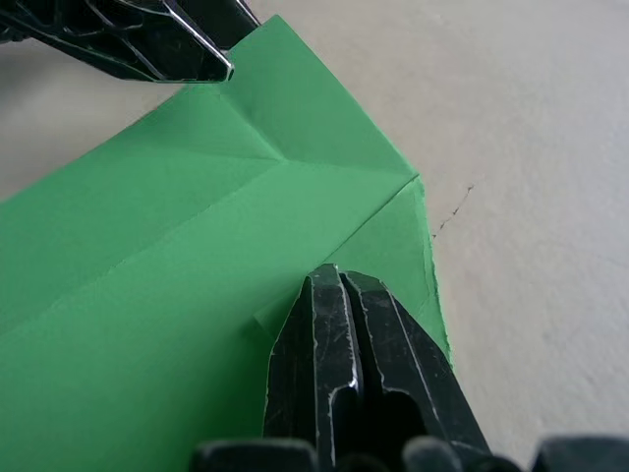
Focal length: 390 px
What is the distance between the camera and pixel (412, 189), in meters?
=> 0.120 meters
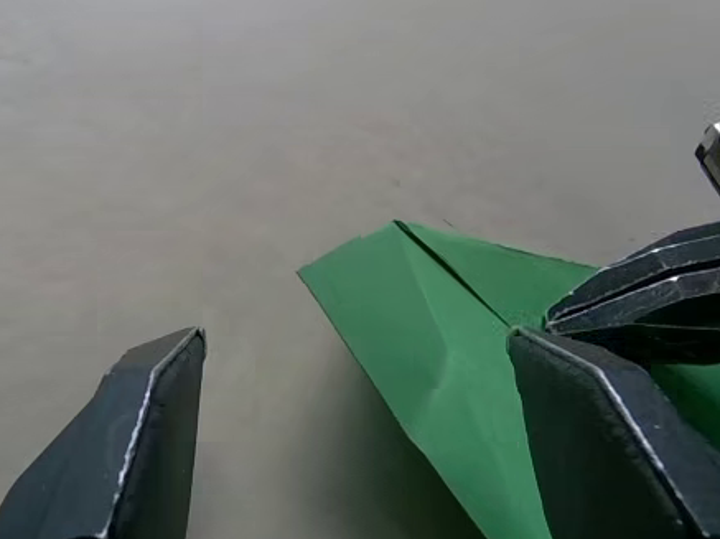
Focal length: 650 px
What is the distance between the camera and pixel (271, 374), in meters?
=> 0.126 meters
